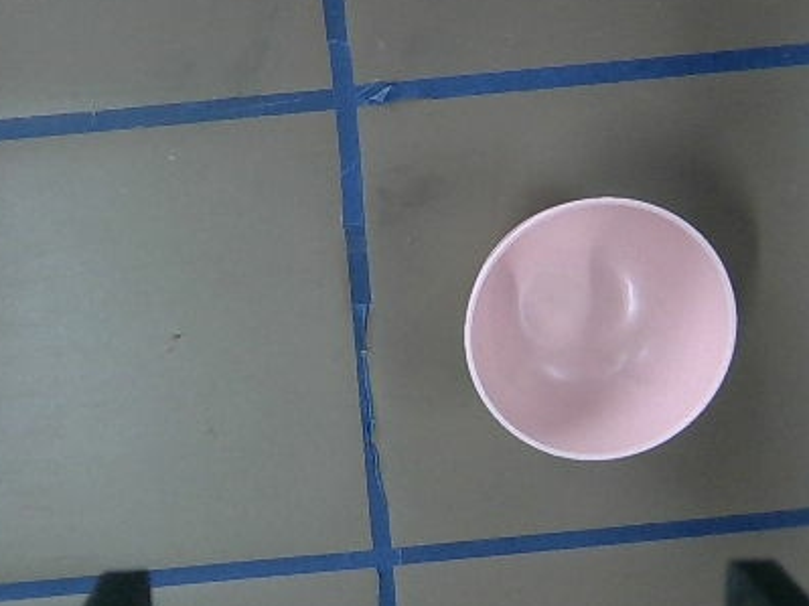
forward reach from fingertips to the bowl at x=599, y=331: 30.5 cm
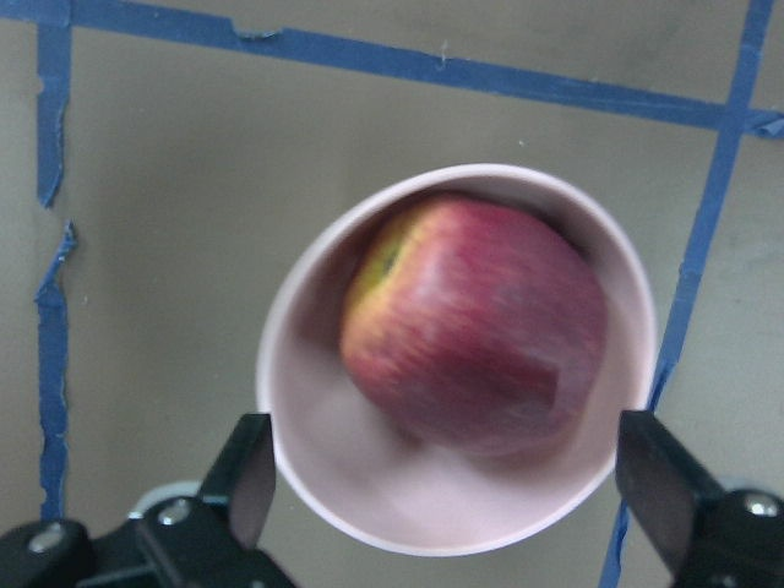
forward reach from fingertips to the bowl at x=401, y=495: 3.0 cm
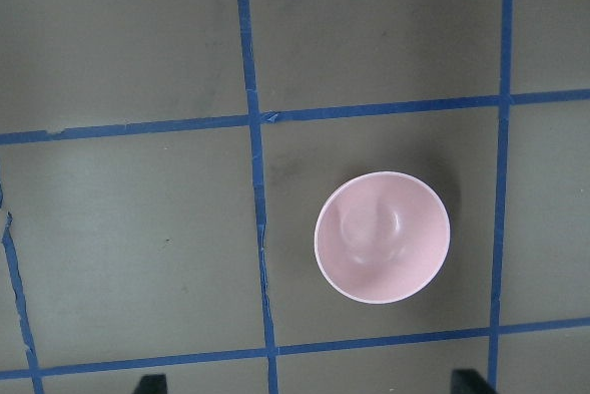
forward reach from fingertips to the bowl at x=382, y=234: 30.0 cm
